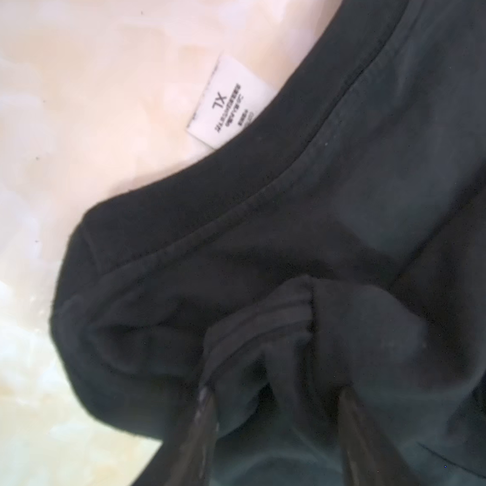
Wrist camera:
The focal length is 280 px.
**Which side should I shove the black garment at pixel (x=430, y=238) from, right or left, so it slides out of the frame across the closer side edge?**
left

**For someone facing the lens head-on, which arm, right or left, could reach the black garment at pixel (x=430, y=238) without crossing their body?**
left

